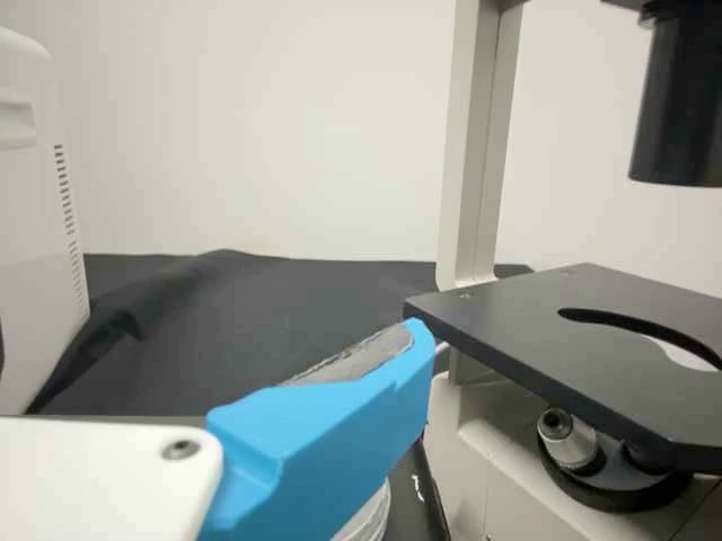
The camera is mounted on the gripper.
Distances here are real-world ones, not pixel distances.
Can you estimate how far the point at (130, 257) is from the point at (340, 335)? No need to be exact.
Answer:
69 centimeters
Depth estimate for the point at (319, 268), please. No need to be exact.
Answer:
104 centimeters
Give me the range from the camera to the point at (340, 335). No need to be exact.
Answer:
71 centimeters
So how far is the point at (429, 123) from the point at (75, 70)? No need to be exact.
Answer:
77 centimeters
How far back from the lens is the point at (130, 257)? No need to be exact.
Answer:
116 centimeters
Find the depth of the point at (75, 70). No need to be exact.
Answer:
107 centimeters
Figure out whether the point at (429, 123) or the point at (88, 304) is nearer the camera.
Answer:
the point at (88, 304)
